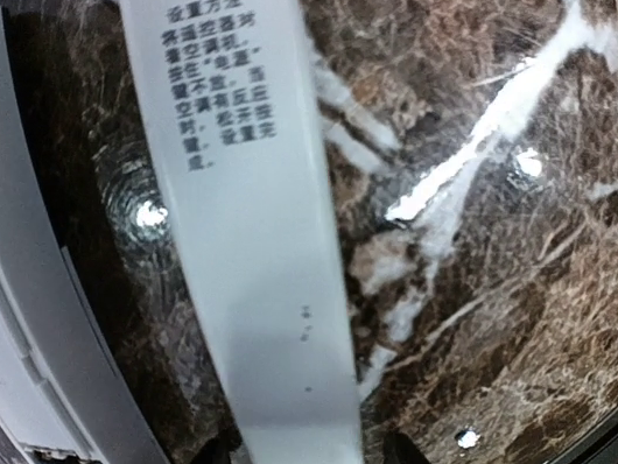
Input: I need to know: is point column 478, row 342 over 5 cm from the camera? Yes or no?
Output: yes
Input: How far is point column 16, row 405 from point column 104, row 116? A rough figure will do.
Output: Best guess: 6 cm.
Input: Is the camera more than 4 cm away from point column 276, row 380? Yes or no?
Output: yes
